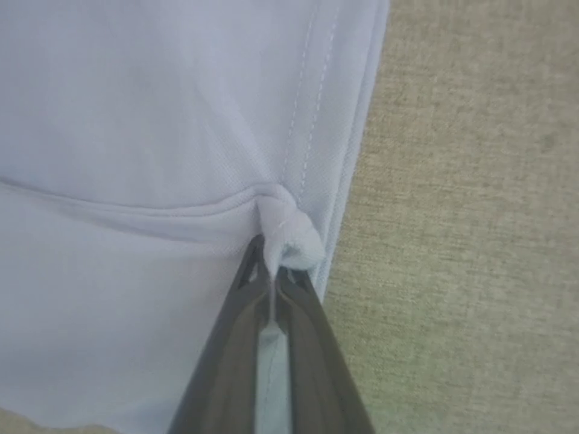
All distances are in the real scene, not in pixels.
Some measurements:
dist the spot at column 7, row 116 to the spot at column 488, row 270: 17 centimeters
distance from camera to the spot at column 181, row 356: 10 centimeters
range the spot at column 26, row 230 to the spot at column 181, row 356: 7 centimeters
